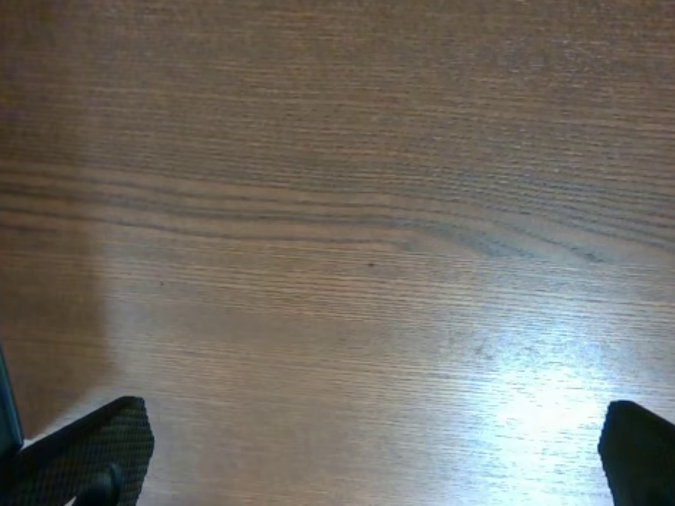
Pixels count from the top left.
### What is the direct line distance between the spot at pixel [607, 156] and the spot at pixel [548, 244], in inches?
1.9 inches

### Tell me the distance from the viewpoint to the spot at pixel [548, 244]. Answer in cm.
22.5 centimeters

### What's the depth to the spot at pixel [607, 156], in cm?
20.8 centimeters

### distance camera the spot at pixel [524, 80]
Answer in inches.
8.0 inches

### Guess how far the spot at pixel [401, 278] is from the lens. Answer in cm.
24.1 centimeters

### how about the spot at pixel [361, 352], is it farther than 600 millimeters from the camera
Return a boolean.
False

